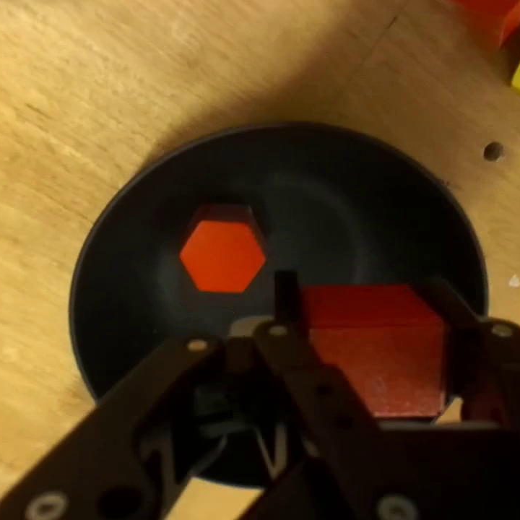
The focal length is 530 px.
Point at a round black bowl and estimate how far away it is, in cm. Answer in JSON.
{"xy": [362, 221], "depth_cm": 26.4}
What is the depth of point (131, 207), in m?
0.21
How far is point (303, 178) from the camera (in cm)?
25.6
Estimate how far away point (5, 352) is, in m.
0.28
